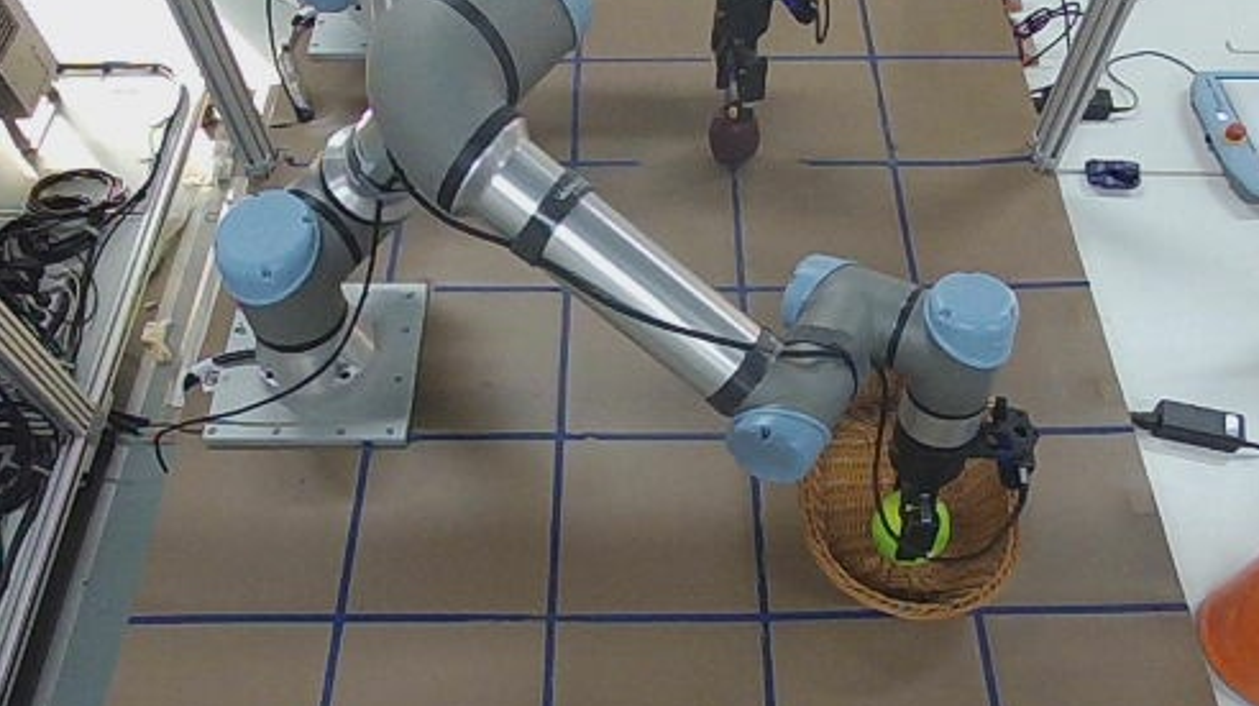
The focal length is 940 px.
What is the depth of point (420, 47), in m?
0.699
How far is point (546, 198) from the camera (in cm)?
72.1
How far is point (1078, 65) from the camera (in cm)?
126.2
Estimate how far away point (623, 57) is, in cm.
155.6
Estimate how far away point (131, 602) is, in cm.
107.3
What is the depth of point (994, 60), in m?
1.542
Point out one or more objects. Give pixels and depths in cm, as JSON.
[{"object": "black power adapter", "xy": [1180, 423], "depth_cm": 125.4}]
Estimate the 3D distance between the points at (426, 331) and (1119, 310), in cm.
99.1
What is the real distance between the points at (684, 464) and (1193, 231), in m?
0.918
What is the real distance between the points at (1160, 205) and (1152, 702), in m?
0.858
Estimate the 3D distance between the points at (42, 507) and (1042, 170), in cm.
192.1
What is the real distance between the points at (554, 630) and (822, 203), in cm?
75.4
